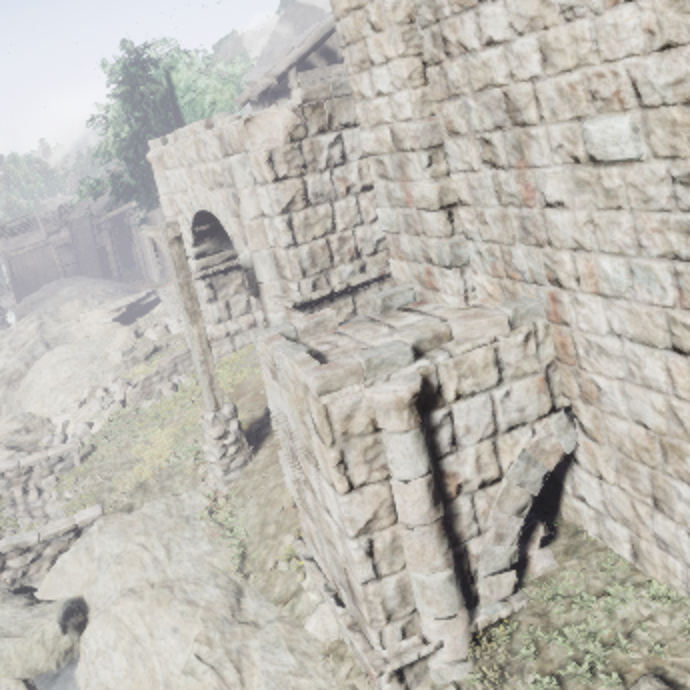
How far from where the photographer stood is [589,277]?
6.47 meters

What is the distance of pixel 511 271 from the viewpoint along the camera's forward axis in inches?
291

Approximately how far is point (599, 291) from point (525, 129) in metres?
1.69

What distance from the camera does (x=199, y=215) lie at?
50.0 feet

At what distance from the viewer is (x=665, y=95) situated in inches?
200

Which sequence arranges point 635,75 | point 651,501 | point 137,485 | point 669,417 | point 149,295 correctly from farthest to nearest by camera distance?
point 149,295, point 137,485, point 651,501, point 669,417, point 635,75

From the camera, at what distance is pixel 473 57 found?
6.53 metres

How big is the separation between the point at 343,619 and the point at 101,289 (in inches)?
1331

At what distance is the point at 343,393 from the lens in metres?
6.40

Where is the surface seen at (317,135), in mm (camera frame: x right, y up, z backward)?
(-540, 3949, -11566)

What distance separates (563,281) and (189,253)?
11.8 meters

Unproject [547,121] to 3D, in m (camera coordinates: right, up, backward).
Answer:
(1.85, 2.13, -6.09)

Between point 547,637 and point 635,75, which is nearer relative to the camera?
point 635,75

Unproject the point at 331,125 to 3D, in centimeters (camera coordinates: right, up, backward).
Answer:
(-28, 416, -1165)

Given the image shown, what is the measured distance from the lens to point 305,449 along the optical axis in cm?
724

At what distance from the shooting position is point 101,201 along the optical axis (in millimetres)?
51543

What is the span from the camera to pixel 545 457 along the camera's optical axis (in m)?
7.43

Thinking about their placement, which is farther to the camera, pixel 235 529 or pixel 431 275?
pixel 235 529

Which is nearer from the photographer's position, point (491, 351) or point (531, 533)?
point (491, 351)

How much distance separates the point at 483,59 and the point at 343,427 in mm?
3954

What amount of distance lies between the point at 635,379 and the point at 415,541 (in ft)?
8.52

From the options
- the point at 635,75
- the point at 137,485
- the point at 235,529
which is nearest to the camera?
the point at 635,75

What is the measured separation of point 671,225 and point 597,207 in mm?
688
